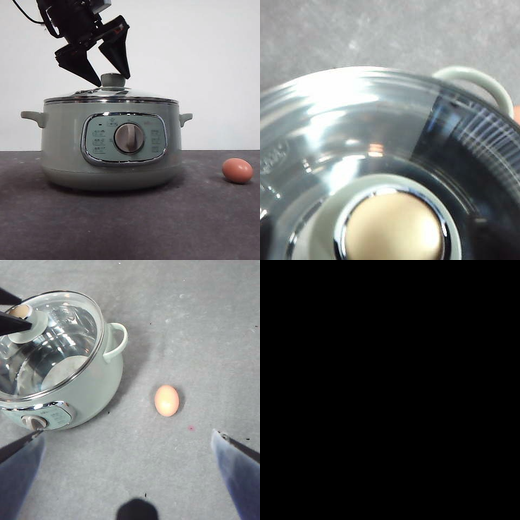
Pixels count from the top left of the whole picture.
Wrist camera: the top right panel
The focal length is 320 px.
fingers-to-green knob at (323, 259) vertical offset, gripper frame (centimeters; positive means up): -2
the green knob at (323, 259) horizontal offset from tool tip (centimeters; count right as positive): -2
